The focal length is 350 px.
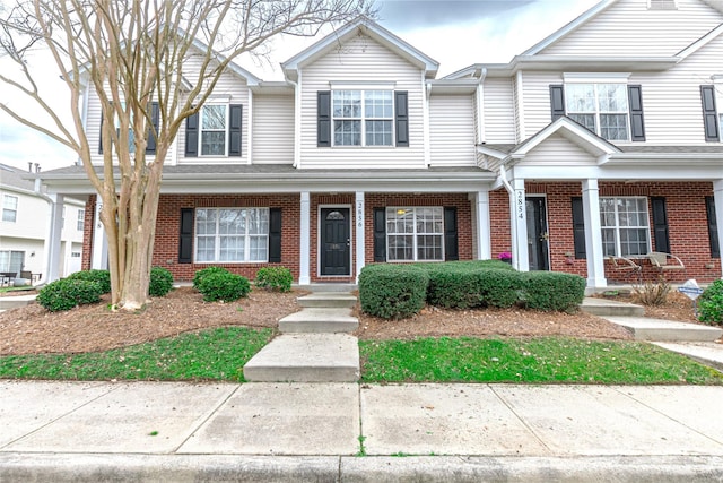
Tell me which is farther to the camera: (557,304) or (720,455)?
(557,304)

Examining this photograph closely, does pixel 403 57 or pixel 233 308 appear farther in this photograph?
pixel 403 57

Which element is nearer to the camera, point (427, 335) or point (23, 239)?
point (427, 335)

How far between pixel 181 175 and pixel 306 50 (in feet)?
15.9

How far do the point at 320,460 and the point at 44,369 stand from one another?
3.72 m

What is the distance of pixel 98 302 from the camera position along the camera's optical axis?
618 cm

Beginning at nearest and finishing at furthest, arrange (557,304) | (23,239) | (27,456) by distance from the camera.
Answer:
(27,456)
(557,304)
(23,239)

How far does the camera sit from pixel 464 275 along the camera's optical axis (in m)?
5.70

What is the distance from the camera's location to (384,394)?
135 inches

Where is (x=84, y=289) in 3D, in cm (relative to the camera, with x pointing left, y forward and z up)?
(471, 592, -81)

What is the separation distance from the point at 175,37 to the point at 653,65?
11831mm

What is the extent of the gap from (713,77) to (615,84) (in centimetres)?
280

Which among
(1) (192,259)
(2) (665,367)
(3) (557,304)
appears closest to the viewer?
(2) (665,367)

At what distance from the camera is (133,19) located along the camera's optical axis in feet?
19.1

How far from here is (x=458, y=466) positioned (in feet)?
7.33

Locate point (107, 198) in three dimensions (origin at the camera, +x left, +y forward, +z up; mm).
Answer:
(4294, 5898, 727)

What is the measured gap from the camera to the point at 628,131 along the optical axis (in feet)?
31.5

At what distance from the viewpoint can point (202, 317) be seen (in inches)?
220

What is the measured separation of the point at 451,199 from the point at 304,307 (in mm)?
5460

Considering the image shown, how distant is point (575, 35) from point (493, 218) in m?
6.01

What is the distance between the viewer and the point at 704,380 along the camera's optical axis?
3768 mm

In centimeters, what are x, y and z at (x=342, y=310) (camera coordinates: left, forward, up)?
(34, 641, -127)

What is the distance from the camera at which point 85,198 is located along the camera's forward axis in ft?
32.2
